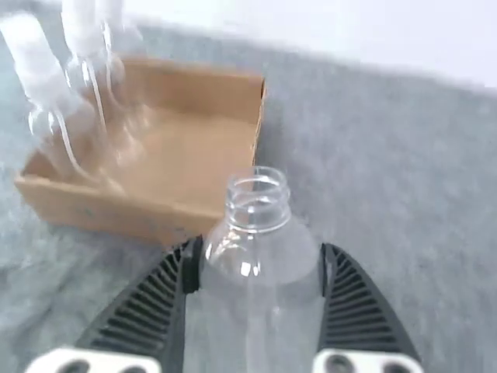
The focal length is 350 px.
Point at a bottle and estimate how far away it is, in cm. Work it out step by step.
Pixel: (261, 299)
Endpoints: (201, 269), (318, 269)
Size in the image = 318 - 201 = 117 px
Actual size: about 4.2 cm
Depth = focal length * actual size / size in the image = 350 * 4.2 / 117 = 12.6 cm
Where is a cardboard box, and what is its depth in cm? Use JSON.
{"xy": [200, 112], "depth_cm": 37.8}
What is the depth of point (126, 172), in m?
0.342
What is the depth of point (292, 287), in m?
0.120
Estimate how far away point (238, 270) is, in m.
0.120
